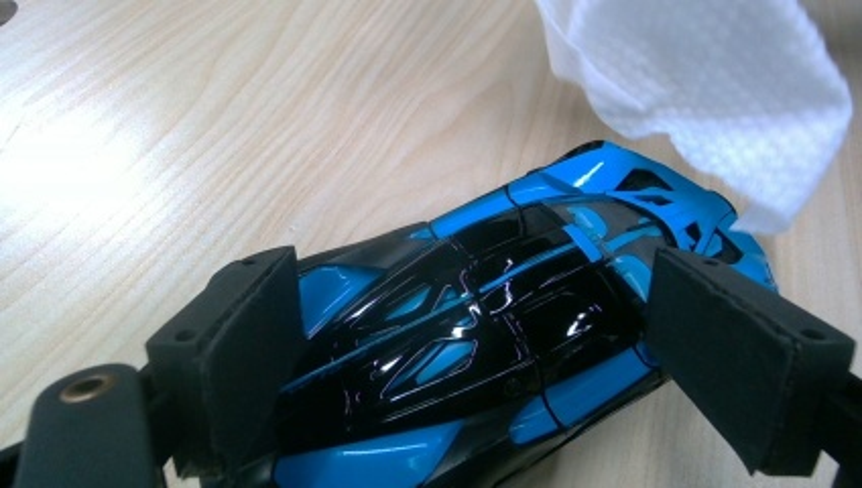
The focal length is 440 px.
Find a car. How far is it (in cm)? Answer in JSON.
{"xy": [474, 354], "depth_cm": 9.1}
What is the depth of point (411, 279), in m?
0.101
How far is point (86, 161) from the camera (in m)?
0.166
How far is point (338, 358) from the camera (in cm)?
8.5
